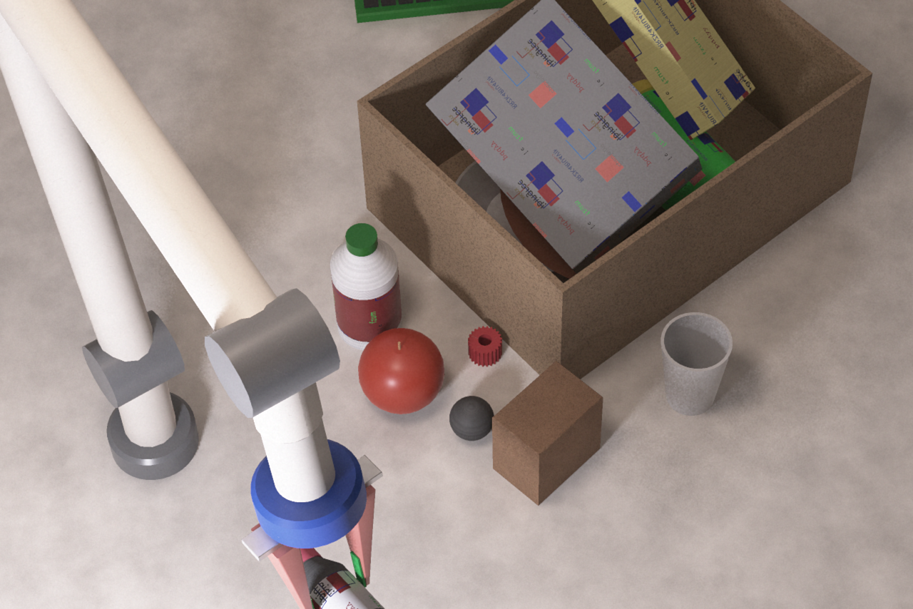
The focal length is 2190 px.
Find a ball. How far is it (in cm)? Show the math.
Pixel: (471, 418)
Opposite edges: (471, 396), (471, 440)
Apparent size = 440 - 396 = 44 px
Physical size ≈ 4.2 cm
Depth = focal length · physical size / apparent size = 2190 · 4.2 / 44 = 209.0 cm
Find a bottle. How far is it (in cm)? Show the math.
Pixel: (365, 287)
Opposite edges: (333, 289), (398, 282)
Apparent size = √((398 - 333)² + (289 - 282)²) = 65 px
Physical size ≈ 6.2 cm
Depth = focal length · physical size / apparent size = 2190 · 6.2 / 65 = 208.9 cm
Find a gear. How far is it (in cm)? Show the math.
Pixel: (485, 346)
Opposite edges: (485, 327), (485, 365)
Apparent size = 365 - 327 = 38 px
Physical size ≈ 3.7 cm
Depth = focal length · physical size / apparent size = 2190 · 3.7 / 38 = 213.2 cm
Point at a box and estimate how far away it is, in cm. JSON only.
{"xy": [547, 432], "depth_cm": 199.0}
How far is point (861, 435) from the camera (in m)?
2.088
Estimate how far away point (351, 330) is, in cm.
213.5
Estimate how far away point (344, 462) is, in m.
1.611
